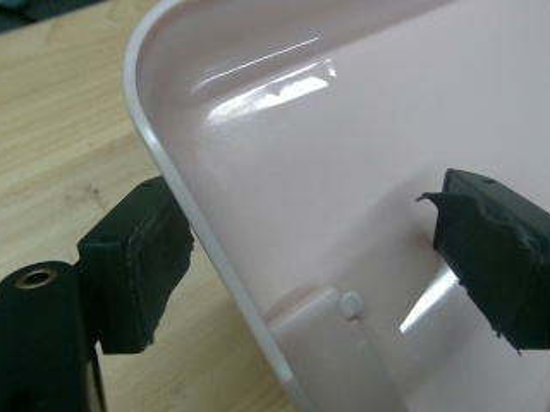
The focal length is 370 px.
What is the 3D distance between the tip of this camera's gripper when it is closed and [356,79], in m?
0.04

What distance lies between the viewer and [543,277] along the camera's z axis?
0.07 meters

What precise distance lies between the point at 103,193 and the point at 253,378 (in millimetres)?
129

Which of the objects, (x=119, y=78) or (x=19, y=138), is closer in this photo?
(x=19, y=138)

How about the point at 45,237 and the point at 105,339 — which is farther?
the point at 45,237

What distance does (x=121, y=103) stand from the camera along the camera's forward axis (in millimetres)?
235

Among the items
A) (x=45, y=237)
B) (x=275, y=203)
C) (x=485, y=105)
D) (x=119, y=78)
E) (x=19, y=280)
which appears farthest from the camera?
(x=119, y=78)

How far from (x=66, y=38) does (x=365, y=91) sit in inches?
8.98

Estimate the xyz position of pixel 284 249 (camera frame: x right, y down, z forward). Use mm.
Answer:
(3, 12, 100)

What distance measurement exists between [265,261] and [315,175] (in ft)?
0.09

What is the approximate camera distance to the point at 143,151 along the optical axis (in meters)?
0.22

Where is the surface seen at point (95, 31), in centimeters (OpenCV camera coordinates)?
(-12.0, -11.7, 25.4)

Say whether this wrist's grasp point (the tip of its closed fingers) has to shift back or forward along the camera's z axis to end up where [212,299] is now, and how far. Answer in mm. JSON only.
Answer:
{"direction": "forward", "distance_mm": 89}

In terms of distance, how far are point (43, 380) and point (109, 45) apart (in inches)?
9.91

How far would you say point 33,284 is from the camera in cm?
6.9

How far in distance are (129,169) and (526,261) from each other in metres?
0.20

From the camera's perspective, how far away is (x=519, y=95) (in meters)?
0.13

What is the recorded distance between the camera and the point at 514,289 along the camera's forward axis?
0.233ft

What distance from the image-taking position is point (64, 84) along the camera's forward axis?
23.5 cm

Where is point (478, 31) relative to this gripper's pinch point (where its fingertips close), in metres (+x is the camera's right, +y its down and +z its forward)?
(0.063, -0.057, 0.021)

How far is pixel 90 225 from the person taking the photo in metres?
0.20

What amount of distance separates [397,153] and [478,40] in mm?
58

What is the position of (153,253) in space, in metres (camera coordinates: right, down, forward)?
(-0.026, 0.010, 0.081)

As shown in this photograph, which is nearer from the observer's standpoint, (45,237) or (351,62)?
(351,62)

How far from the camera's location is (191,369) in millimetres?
183

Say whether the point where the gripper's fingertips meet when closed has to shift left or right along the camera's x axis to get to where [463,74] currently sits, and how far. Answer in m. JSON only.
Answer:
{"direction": "right", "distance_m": 0.054}

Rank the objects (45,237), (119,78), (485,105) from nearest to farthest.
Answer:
(485,105) < (45,237) < (119,78)
